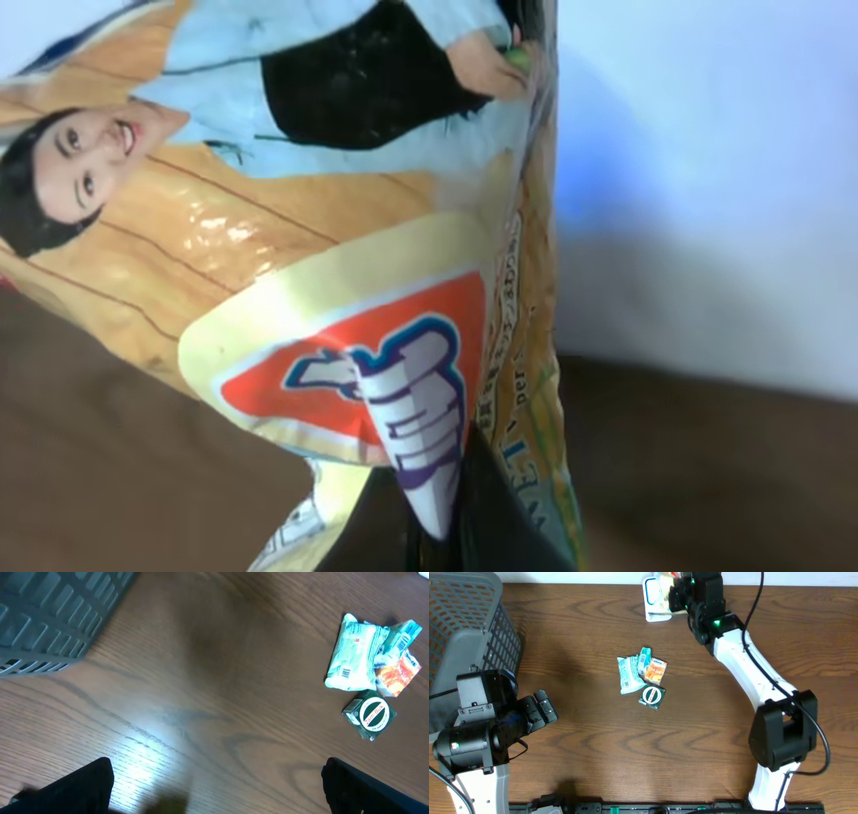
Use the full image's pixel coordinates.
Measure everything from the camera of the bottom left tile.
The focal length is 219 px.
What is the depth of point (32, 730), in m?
0.301
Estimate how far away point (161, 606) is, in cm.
32.3
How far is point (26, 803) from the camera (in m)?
0.061
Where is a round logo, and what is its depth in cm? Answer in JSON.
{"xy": [370, 714], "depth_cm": 35.3}
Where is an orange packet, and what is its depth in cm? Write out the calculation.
Location: (396, 673)
Edge pixels: (378, 690), (416, 660)
Size in pixels = sqrt((416 - 378)**2 + (690 - 660)**2) = 48 px
Real size ~ 8.1 cm
Depth = focal length * real size / size in pixels = 219 * 8.1 / 48 = 37.0 cm
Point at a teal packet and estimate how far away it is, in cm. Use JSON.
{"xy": [354, 656], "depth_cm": 34.2}
